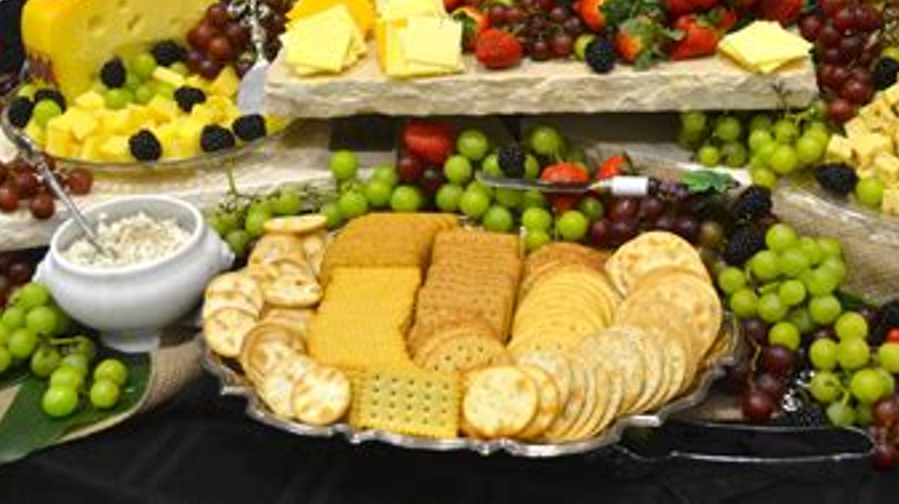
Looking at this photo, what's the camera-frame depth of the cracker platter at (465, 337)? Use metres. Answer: 1.582 metres.
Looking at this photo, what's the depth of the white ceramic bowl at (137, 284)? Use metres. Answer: 1.629 metres.
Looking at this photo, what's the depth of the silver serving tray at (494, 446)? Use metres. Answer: 1.497 metres.
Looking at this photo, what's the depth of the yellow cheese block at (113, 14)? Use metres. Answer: 1.919 metres.
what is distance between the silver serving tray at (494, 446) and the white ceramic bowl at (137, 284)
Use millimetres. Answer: 304 millimetres.
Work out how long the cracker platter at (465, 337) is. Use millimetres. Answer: 370 millimetres.
